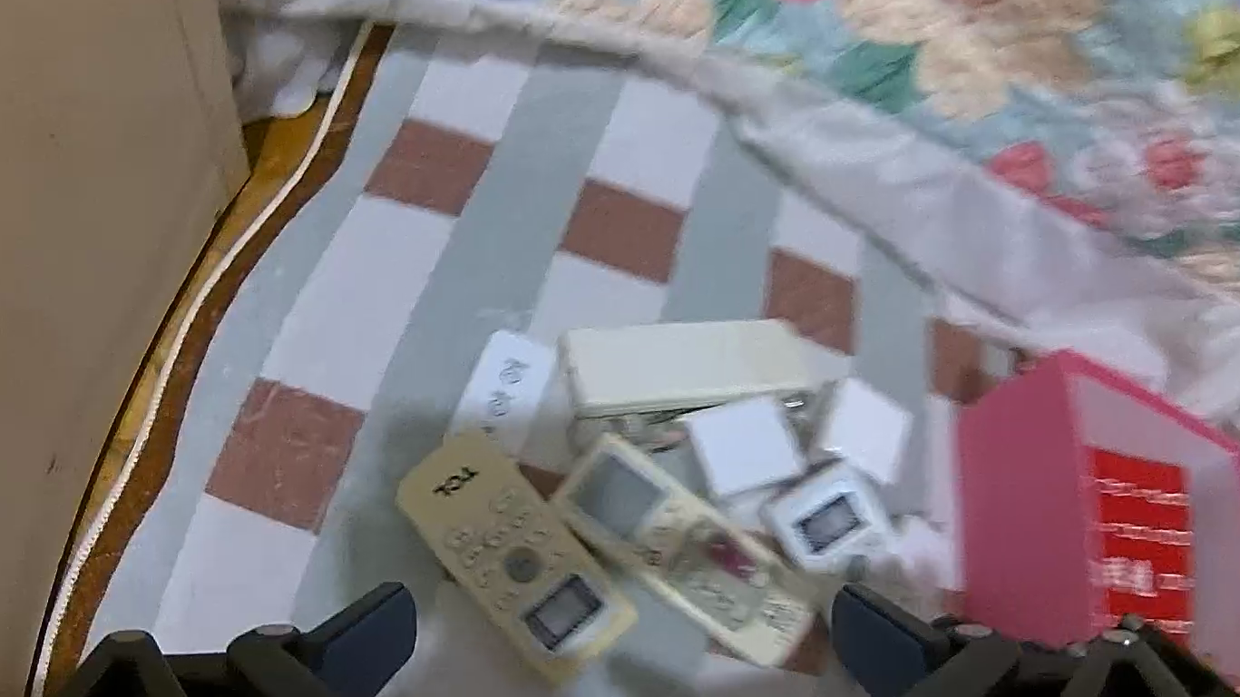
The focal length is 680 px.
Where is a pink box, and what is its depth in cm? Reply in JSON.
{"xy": [1030, 439], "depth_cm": 35.1}
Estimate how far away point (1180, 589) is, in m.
0.397
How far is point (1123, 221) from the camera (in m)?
0.360
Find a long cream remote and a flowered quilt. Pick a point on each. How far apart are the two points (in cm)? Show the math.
Long cream remote: at (506, 545), depth ~ 30.9 cm
Flowered quilt: at (1126, 42), depth ~ 25.7 cm
Difference in the image plane ~ 44.0 cm
Depth difference = 30.9 - 25.7 = 5.2 cm
Total distance = sqrt(difference in the image plane**2 + depth difference**2) = sqrt(44.0**2 + 5.2**2) = 44.3 cm
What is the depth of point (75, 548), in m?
0.264
